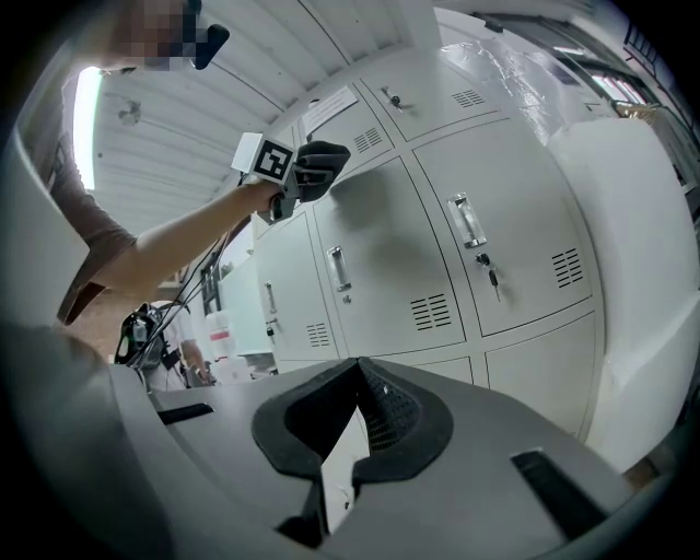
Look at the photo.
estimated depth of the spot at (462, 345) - 10.5 inches
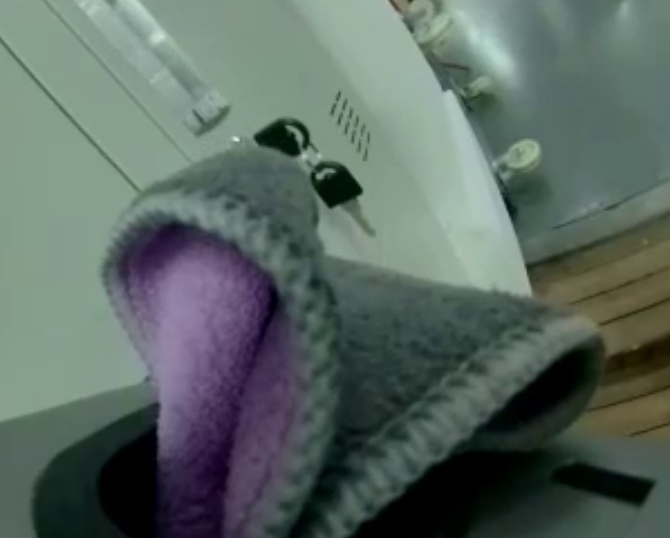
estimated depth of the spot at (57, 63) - 3.1 inches
